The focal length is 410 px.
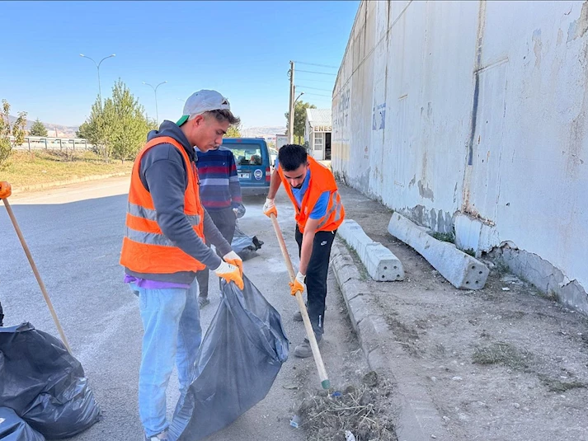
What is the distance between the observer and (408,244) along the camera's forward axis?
5.82 meters

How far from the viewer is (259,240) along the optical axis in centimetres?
699

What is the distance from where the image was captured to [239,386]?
89.8 inches

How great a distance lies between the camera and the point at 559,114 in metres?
3.55

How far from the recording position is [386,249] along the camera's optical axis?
487 cm

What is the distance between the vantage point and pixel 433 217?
254 inches

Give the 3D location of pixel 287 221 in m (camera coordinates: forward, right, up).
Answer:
(8.74, -0.14, -0.02)

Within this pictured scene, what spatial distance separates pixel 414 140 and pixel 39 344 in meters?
6.74

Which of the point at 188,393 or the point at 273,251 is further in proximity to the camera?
the point at 273,251

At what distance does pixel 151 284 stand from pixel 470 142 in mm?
4544

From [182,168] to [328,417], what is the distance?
5.38ft

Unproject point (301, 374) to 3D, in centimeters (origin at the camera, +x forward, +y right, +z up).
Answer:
(302, 6, -115)

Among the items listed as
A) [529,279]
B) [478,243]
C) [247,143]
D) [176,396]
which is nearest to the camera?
[176,396]

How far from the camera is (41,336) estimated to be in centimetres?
227

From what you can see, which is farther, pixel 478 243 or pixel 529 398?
pixel 478 243

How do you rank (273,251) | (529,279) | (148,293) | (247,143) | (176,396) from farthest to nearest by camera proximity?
(247,143) > (273,251) > (529,279) > (176,396) > (148,293)

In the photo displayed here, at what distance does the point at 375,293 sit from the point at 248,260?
7.71ft

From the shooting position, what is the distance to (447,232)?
19.2 feet

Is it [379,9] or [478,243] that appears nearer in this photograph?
[478,243]

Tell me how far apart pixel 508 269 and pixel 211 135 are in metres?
3.76

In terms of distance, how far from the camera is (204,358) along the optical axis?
7.20 ft

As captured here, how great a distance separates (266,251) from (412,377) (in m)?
4.05

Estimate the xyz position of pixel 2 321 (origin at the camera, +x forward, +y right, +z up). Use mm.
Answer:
(2661, -1906, -662)
